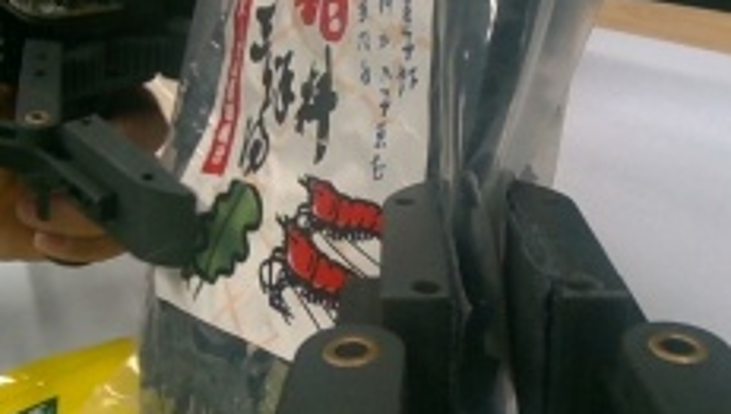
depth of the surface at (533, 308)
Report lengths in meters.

0.081 meters.

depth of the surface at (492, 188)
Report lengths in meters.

0.105 meters.

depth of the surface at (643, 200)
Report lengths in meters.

0.293 meters.

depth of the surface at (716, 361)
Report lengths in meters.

0.066 meters.

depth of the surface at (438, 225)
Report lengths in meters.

0.095 meters.

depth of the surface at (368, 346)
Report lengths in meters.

0.071 meters.

